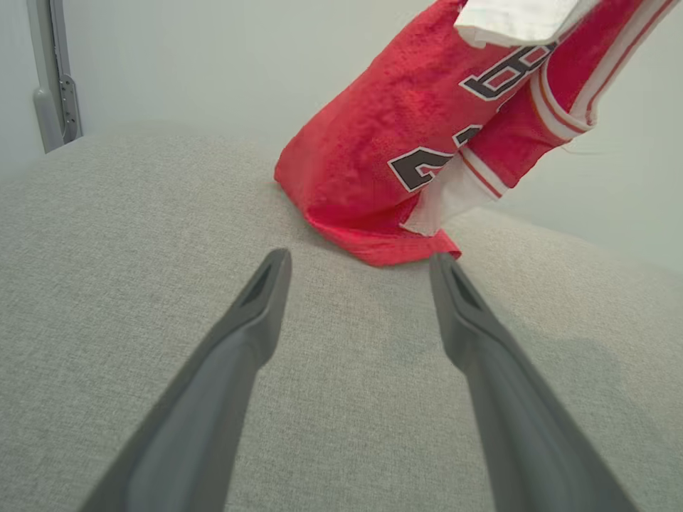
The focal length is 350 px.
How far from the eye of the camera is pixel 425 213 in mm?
323

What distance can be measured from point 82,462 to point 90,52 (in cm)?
94.3

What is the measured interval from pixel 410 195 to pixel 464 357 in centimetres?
23.4

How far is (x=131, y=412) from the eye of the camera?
7.86 inches

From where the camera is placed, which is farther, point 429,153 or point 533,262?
point 533,262

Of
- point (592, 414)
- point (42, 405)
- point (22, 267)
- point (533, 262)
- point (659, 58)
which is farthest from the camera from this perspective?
point (659, 58)

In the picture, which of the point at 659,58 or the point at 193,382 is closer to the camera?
the point at 193,382

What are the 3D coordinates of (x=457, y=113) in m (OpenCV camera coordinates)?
(0.080, -0.099, 0.234)

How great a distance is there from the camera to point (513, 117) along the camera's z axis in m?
0.24

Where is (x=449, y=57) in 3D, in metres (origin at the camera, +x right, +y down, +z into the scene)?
(0.069, -0.127, 0.213)

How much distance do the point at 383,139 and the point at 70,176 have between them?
0.31 metres

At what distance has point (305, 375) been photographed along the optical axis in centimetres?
23.9

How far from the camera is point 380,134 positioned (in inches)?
10.25

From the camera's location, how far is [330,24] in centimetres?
70.9

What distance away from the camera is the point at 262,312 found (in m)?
0.08

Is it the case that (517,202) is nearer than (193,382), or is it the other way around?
(193,382)

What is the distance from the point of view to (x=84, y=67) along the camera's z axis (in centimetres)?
79.3

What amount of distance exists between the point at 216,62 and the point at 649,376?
92.5 centimetres

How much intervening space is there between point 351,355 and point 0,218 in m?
0.30

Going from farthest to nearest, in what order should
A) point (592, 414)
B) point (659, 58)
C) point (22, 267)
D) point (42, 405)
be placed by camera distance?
1. point (659, 58)
2. point (592, 414)
3. point (22, 267)
4. point (42, 405)

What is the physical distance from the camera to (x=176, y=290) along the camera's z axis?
0.26 metres

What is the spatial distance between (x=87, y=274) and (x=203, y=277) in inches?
3.18

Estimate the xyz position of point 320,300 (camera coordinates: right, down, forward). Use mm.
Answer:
(-17, 37, 288)
